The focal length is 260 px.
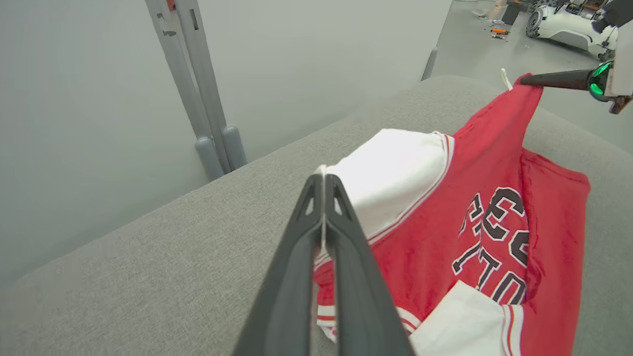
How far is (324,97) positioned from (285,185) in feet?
1.710

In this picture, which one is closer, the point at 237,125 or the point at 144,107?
the point at 144,107

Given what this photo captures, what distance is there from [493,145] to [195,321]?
37.9 cm

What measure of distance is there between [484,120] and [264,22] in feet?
1.513

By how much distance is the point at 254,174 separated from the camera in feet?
1.207

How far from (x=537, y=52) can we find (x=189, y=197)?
260.9cm

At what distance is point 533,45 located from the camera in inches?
76.43

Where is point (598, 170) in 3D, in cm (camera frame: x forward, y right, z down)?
(41.1, 47.9, -1.1)

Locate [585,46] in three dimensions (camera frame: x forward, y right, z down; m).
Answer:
(1.789, 2.044, -0.994)

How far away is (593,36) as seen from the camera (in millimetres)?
1727

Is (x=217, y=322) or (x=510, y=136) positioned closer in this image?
(x=217, y=322)

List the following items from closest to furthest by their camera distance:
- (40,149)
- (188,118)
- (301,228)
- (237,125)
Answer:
(301,228) < (40,149) < (188,118) < (237,125)

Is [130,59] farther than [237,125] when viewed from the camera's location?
No

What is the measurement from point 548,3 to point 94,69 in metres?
3.098

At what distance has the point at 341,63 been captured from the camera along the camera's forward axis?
2.448 feet

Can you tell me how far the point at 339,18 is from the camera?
63.7cm

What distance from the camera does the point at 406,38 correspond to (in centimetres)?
87.1

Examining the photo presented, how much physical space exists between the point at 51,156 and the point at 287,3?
0.533 meters

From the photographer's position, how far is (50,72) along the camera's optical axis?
35.3 cm

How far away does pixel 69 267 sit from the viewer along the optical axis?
0.857 ft

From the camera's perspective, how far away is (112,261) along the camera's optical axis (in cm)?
26.6

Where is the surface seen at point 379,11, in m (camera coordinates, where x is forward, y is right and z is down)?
(0.712, 0.182, -0.481)

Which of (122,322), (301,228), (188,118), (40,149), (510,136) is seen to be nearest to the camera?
(301,228)
